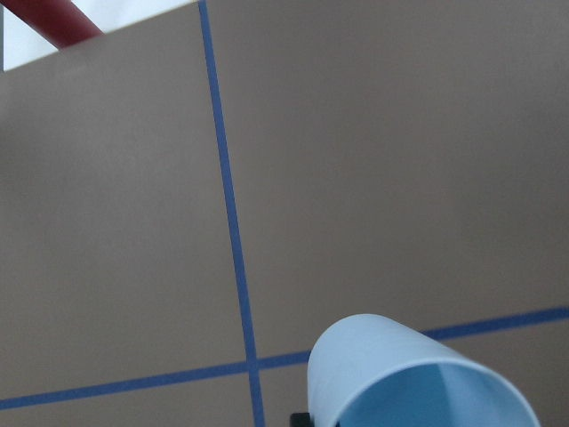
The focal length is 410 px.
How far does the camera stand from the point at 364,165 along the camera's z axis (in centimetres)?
43.0

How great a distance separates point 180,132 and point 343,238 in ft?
0.758

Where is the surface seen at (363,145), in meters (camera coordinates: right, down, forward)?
(0.082, -0.074, 0.436)

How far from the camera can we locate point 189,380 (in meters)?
0.410

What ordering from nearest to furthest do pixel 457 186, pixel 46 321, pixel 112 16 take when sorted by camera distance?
pixel 457 186 < pixel 46 321 < pixel 112 16

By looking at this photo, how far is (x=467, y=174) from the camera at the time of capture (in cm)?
40.5

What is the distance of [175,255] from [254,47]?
264 millimetres

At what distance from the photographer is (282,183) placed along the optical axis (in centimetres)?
44.4

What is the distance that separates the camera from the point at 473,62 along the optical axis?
43.2 cm

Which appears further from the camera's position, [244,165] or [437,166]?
[244,165]

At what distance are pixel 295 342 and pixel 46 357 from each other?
278 mm

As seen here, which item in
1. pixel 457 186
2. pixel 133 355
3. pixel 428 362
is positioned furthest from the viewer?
pixel 133 355

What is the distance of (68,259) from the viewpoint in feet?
1.563

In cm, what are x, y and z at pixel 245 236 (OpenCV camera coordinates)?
(-4.1, 2.1, 43.7)

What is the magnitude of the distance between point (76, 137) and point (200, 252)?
9.15 inches

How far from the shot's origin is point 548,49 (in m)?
0.419

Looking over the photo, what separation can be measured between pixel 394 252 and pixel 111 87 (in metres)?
0.404

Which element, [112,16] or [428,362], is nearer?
[428,362]

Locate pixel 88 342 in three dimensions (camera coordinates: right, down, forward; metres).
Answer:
(-0.211, 0.136, 0.444)

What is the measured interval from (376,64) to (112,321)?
40.1 centimetres

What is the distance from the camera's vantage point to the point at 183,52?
0.518 m

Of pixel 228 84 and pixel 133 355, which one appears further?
pixel 228 84

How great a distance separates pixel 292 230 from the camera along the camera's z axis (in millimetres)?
428
